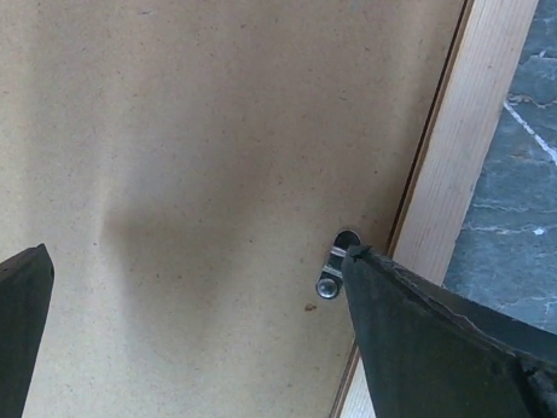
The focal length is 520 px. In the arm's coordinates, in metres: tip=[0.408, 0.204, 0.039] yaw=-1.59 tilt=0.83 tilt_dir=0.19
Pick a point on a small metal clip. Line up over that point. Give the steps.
Small metal clip: pixel (334, 288)
Going straight down, the gripper lands at: (209, 247)
Offset right in the picture ≈ 0.039 m
Offset up in the picture ≈ -0.012 m
Picture right, in the arm's axes = (cos(yaw), sin(yaw)) = (cos(-1.59), sin(-1.59)) = (-0.019, -1.000)
Picture up, in the arm's axes = (-sin(yaw), cos(yaw)) = (1.000, -0.019)
Move = offset right × picture right + offset up × picture up = 0.039 × (-0.019, -1.000) + (-0.012) × (1.000, -0.019) = (-0.013, -0.039) m
Target = tip + move = (0.408, 0.204) + (-0.013, -0.039) = (0.395, 0.165) m
Distance to move = √((-0.013)² + (-0.039)²) = 0.041 m
Lined up before moving (within 0.02 m)? 0.041 ≥ 0.02, so no
